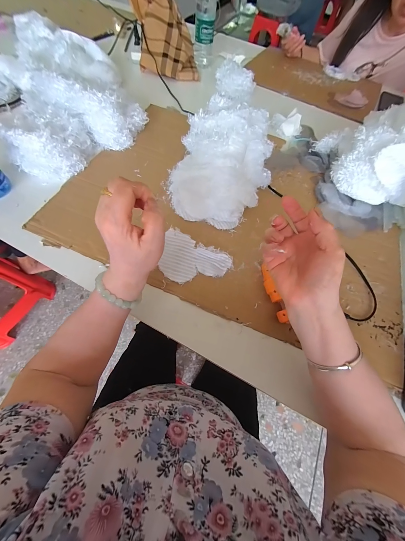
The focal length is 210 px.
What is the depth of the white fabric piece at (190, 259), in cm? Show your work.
Edge pixels: (165, 235), (231, 267)
Actual size ≈ 13.8 cm
Size in pixels = √((231 − 165)² + (267 − 235)²) = 73 px
Distance = focal length × actual size ÷ size in pixels = 210 × 13.8 ÷ 73 = 39.7 cm
